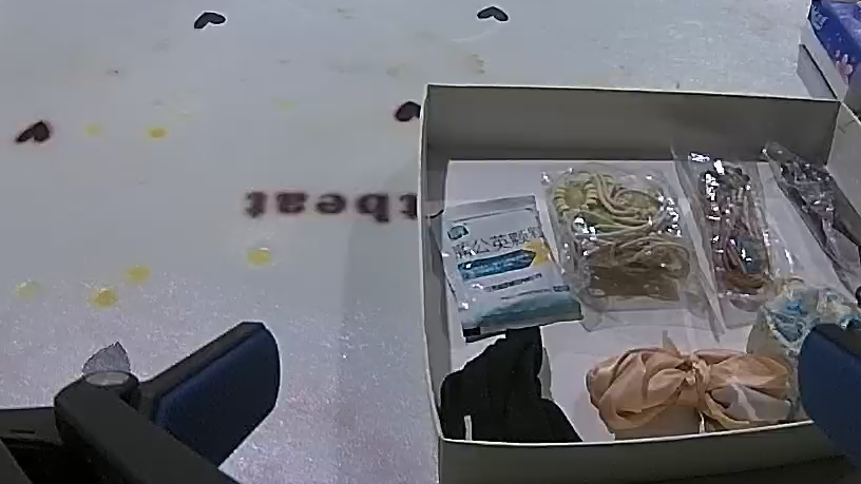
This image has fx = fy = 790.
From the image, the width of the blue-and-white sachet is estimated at 0.067 metres.
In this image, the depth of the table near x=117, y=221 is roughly 0.456 metres.
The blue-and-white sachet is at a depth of 0.469 metres.
